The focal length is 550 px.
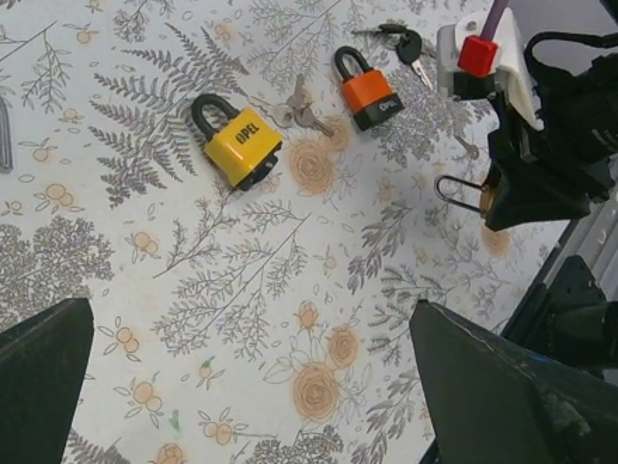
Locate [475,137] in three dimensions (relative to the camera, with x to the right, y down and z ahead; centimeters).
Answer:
(16.5, -9.4, 56.8)

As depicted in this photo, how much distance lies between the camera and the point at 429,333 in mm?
141

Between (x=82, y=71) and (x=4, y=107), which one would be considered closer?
(x=4, y=107)

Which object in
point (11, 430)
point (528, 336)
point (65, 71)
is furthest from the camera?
point (528, 336)

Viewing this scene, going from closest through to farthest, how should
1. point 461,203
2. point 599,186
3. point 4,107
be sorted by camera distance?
1. point 4,107
2. point 599,186
3. point 461,203

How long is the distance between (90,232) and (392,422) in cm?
26.7

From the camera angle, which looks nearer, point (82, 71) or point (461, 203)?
point (82, 71)

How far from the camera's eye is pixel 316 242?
424 mm

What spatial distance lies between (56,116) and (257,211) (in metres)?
0.149

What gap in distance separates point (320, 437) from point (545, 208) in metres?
0.232

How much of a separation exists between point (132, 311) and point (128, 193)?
0.248ft

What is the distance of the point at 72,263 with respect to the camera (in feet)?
1.034

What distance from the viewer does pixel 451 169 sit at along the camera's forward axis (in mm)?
537

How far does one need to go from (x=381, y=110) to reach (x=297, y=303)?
17.7 cm

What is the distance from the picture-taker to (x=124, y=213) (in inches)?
13.43

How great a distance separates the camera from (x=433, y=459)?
451 millimetres

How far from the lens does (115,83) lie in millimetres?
356

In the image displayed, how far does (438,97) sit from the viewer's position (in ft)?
1.799

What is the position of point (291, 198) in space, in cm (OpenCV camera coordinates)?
(-1.4, -2.5, 41.9)

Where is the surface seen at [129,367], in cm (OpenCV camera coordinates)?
(-10.8, 8.2, 32.2)

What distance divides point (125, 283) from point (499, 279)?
36.2 centimetres

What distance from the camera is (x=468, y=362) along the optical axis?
0.116 metres

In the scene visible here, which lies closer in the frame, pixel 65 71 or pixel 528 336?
pixel 65 71
